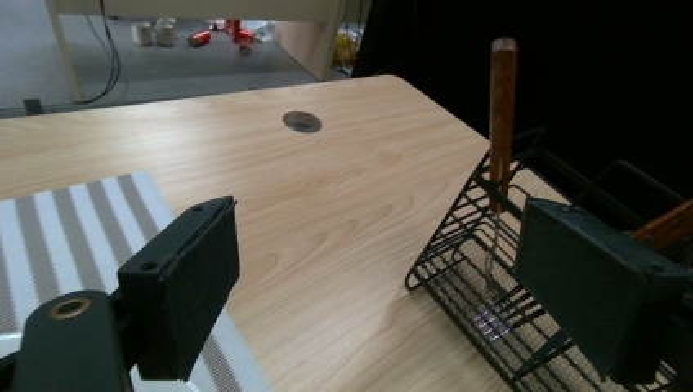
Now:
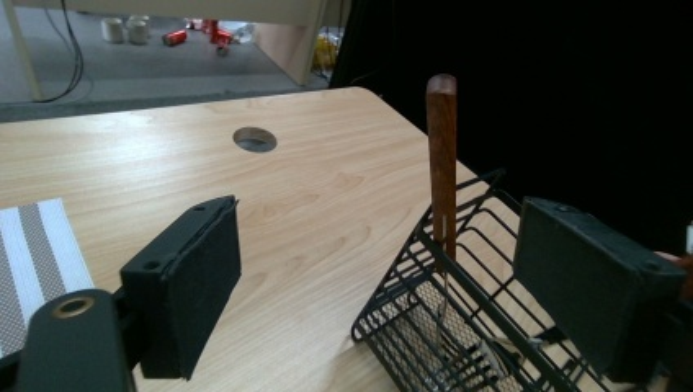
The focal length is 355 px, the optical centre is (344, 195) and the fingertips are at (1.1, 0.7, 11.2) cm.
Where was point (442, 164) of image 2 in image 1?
[502, 111]
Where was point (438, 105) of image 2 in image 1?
[502, 60]
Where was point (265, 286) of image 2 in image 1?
[327, 243]
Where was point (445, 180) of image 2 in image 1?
[504, 125]
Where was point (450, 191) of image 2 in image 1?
[508, 136]
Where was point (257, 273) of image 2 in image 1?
[318, 233]
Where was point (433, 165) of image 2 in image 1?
[495, 113]
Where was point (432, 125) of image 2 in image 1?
[495, 77]
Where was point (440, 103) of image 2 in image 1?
[504, 58]
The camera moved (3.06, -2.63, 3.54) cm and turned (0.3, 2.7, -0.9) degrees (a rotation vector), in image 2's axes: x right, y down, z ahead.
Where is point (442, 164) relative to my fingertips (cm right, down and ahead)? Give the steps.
In image 1: (502, 111)
Lens distortion: small
Without the rotation = (502, 111) rotated by (-0.3, -2.7, 0.9) degrees = (483, 117)
Disparity in y = 117 - 164 = -47 px
Pixels from centre = 117 - 195 = -78 px
Depth = (focal length * move down - pixels from centre * move ahead) / disparity = (355 * (-2.63) - (-78) * 3.54) / (-47) = (-933.65 - (-276.12)) / (-47) = -657.53 / (-47) = 14.0 cm
Right of the camera = (x - centre x) * depth / focal length = (442 - 344) * 14.0 / 355 = 3.9 cm
Down from the camera = (y - centre y) * depth / focal length = (164 - 195) * 14.0 / 355 = -1.2 cm
From the fingertips = (right, down, depth) - fingertips = (3.9, -1.2, 14.0) - (1.1, 0.7, 11.2) = (2.8, -1.9, 2.8) cm
Would the fingertips close on that exact spot? no
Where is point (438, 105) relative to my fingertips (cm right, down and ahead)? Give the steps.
In image 1: (502, 60)
Lens distortion: small
Without the rotation = (502, 60) rotated by (-0.3, -2.7, 0.9) degrees = (484, 67)
Disparity in x = 484 - 438 = 46 px
Pixels from centre = 484 - 344 = 140 px
Depth = (focal length * move right - pixels from centre * move ahead) / disparity = (355 * 3.06 - 140 * 3.54) / 46 = (1086.3 - 495.6) / 46 = 590.7 / 46 = 12.8 cm
Right of the camera = (x - centre x) * depth / focal length = (438 - 344) * 12.8 / 355 = 3.4 cm
Down from the camera = (y - centre y) * depth / focal length = (105 - 195) * 12.8 / 355 = -3.2 cm
From the fingertips = (right, down, depth) - fingertips = (3.4, -3.2, 12.8) - (1.1, 0.7, 11.2) = (2.3, -3.9, 1.6) cm
Would the fingertips close on that exact spot? no
